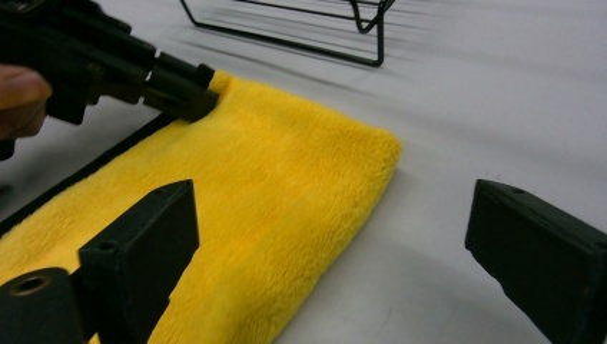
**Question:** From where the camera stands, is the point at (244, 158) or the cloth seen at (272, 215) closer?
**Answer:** Looks like the cloth seen at (272, 215).

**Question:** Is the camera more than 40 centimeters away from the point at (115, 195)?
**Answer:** no

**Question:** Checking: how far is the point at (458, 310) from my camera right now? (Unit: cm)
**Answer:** The depth is 12 centimeters.

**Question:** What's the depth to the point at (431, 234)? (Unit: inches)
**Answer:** Looks like 5 inches.

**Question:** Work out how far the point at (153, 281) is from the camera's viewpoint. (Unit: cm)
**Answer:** Roughly 7 centimeters from the viewpoint.

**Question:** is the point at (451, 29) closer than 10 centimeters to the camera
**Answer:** no

